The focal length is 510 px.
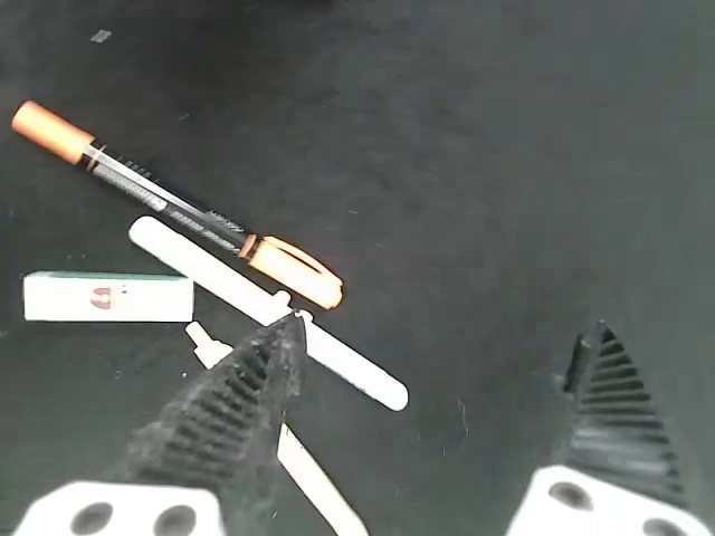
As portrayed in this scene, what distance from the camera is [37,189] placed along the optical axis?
202 mm

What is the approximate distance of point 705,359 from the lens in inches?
11.30

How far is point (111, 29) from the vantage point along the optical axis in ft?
0.659

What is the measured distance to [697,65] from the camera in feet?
0.859

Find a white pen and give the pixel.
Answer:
(269, 314)

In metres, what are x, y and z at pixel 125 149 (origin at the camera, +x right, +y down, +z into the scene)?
(-0.093, -0.047, 0.209)

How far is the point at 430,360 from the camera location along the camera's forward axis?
250 mm

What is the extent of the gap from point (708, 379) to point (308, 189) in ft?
0.829

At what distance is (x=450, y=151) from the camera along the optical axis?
0.240m

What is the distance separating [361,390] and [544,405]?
101 millimetres

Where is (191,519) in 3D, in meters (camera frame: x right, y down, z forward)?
(-0.023, 0.037, 0.073)

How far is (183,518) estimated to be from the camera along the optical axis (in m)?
0.074

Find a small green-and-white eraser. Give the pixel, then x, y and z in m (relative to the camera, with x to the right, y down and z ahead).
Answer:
[106, 297], at (-0.095, 0.014, 0.197)

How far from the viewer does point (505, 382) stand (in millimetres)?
261

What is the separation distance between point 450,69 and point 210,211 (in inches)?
5.00

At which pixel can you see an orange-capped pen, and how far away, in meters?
(180, 206), 0.210 meters

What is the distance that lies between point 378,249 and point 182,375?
0.343 ft
